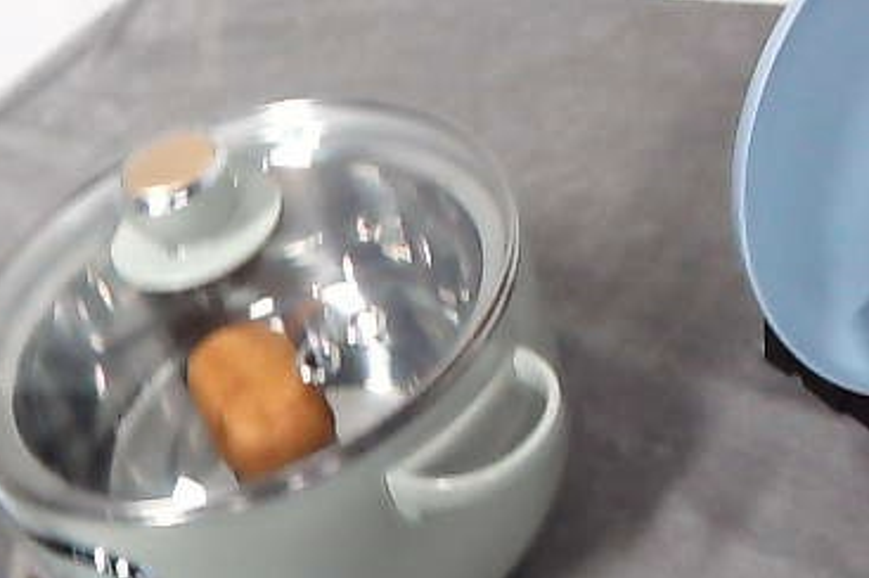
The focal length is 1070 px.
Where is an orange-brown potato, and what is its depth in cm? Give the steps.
Position in the image: (271, 418)
Edges: (205, 420), (298, 374)
Apparent size = sqrt((298 - 205)^2 + (420 - 374)^2) = 104 px
Real size ≈ 4.6 cm
Depth = focal length * real size / apparent size = 1070 * 4.6 / 104 = 47.3 cm
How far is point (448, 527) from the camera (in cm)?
38.9
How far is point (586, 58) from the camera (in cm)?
72.5
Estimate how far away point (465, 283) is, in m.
0.46
